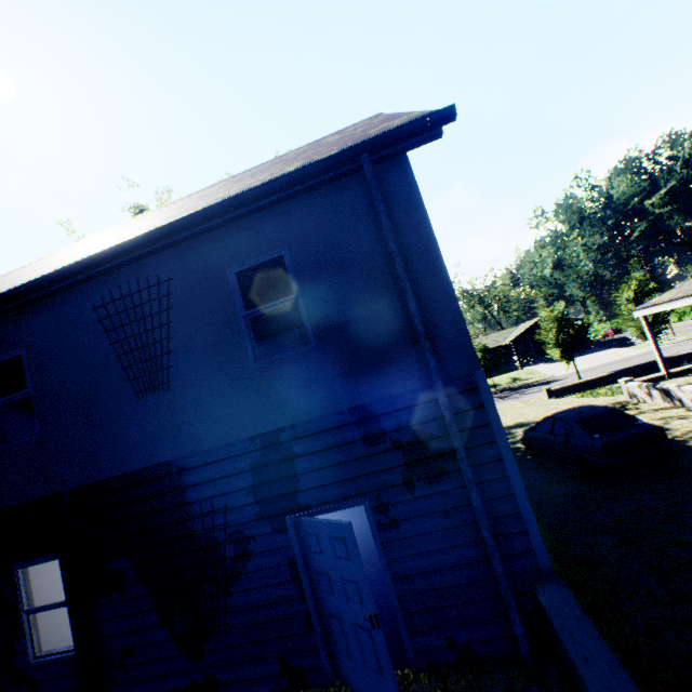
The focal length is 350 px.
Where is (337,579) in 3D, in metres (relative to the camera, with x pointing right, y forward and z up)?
(-0.10, 4.45, -3.00)

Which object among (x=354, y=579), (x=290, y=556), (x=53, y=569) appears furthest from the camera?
(x=53, y=569)

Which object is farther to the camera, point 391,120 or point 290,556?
point 391,120

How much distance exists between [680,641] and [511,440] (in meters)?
11.4

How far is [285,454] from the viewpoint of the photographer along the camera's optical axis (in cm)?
503

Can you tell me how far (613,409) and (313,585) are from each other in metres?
9.67

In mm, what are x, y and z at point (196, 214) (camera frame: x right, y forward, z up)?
(-2198, 5078, 1928)

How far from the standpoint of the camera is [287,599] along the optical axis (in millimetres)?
4887

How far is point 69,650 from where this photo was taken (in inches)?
218

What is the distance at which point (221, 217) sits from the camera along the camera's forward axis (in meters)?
5.19

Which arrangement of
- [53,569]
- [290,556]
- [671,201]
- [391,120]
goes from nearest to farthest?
[290,556]
[391,120]
[53,569]
[671,201]

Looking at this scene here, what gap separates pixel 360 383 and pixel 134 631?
5.18 metres

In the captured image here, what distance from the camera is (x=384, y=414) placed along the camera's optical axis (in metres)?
4.80

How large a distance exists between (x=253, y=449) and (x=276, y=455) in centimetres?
37

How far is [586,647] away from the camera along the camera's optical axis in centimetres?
321

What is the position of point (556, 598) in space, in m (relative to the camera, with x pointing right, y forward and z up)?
(2.37, 3.90, -2.84)

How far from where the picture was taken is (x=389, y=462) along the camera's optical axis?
187 inches

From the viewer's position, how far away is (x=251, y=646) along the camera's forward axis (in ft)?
16.2

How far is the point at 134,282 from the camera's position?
571cm

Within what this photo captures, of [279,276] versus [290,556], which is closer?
[290,556]

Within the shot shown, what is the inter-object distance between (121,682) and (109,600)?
1.20 meters

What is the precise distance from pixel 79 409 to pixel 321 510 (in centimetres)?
437

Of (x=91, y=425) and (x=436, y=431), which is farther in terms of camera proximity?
(x=91, y=425)
